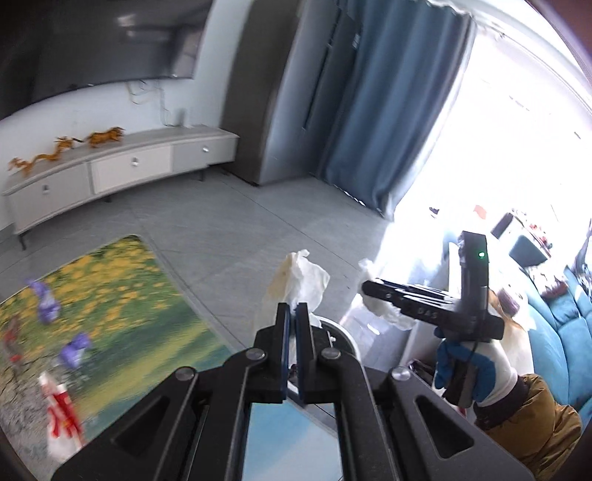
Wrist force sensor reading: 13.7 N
Please report the distance between the lens and point (428, 154). (in m) 1.56
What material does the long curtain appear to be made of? The curtain appears to be made of fabric.
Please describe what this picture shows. The picture shows a living room with a grey tiled floor, a patterned rug bearing scattered items, a low cabinet, a blue curtain and a blue sofa, with black gripper jaws in the foreground and a gloved hand holding a black device at the right.
Depth estimate for the rug seen at (122, 318), please. (in m) 0.27
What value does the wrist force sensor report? It reports 13.7 N.
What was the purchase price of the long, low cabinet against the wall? The price of the cabinet cannot be determined from the photo.
